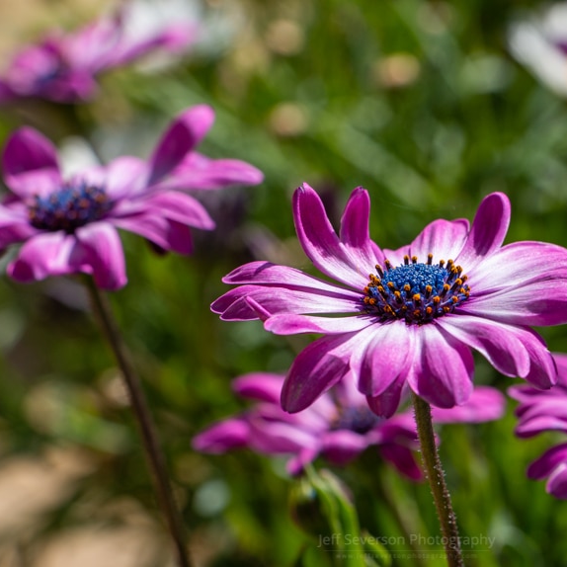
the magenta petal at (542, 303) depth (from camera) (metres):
0.23
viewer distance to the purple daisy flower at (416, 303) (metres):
0.24
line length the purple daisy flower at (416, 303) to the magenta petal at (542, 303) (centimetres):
2
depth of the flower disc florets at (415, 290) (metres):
0.24
